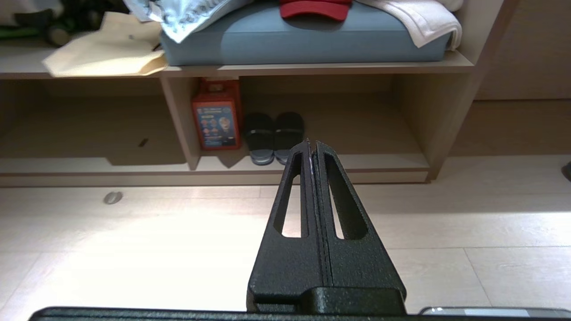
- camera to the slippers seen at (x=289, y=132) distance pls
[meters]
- 1.056 meters
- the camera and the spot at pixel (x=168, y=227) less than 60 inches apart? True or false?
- true
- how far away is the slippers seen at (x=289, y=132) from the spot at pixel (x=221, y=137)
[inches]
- 9.4 inches
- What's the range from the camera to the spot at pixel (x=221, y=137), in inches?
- 39.6 inches
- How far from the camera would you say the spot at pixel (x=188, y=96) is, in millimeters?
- 898 millimeters
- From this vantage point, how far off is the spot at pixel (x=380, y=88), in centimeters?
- 131.0 centimeters
